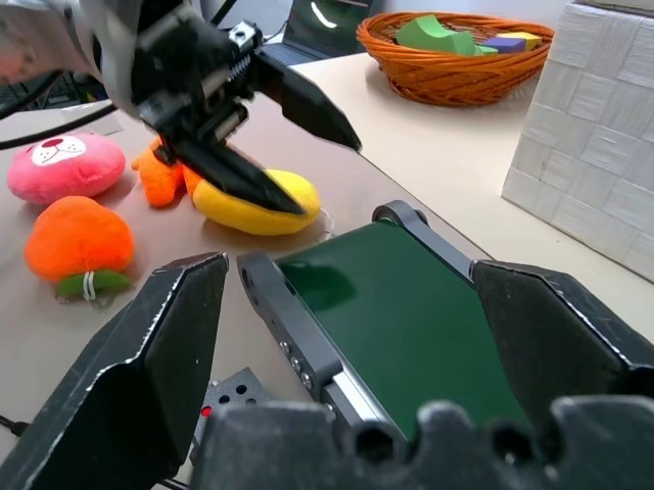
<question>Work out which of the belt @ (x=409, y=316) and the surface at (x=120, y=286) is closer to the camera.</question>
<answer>the belt @ (x=409, y=316)</answer>
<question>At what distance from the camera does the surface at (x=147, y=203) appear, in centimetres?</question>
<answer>~38.0 centimetres</answer>
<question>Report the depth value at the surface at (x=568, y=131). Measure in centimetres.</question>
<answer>~31.2 centimetres</answer>
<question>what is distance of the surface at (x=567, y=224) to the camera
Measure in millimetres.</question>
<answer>~340 millimetres</answer>
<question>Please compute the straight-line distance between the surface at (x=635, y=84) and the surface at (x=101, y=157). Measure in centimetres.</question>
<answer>~42.2 centimetres</answer>
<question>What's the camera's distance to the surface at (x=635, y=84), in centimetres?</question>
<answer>~26.5 centimetres</answer>
